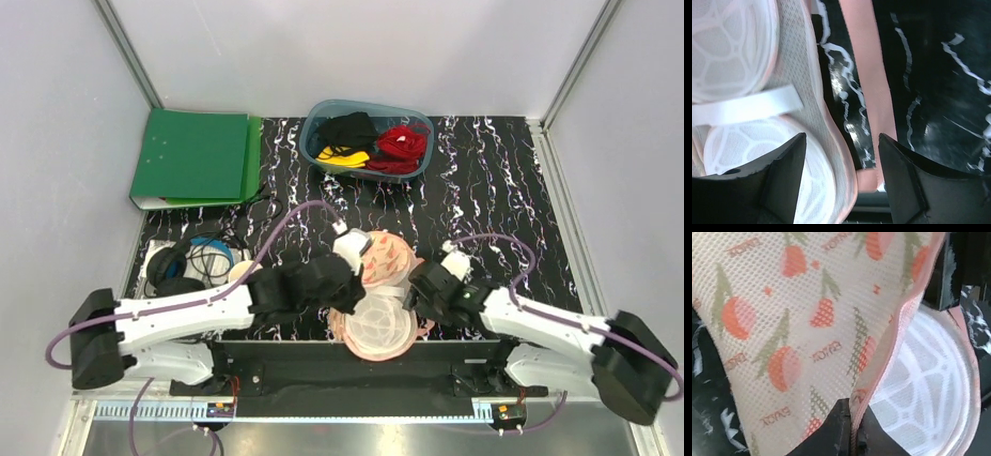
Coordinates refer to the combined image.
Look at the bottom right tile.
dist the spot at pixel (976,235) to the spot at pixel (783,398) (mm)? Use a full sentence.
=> The Euclidean distance from the spot at pixel (976,235) to the spot at pixel (783,398) measures 149 mm.
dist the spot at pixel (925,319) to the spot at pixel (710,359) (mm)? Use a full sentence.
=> The Euclidean distance from the spot at pixel (925,319) to the spot at pixel (710,359) measures 174 mm.
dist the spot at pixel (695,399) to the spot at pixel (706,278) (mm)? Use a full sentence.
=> The Euclidean distance from the spot at pixel (695,399) to the spot at pixel (706,278) measures 87 mm.
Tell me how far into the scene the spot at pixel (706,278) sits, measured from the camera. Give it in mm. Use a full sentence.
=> The spot at pixel (706,278) sits 229 mm from the camera.
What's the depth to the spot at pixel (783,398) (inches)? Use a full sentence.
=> Along the camera's viewing axis, the spot at pixel (783,398) is 7.7 in out.
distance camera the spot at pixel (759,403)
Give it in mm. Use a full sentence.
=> The distance from the camera to the spot at pixel (759,403) is 203 mm.
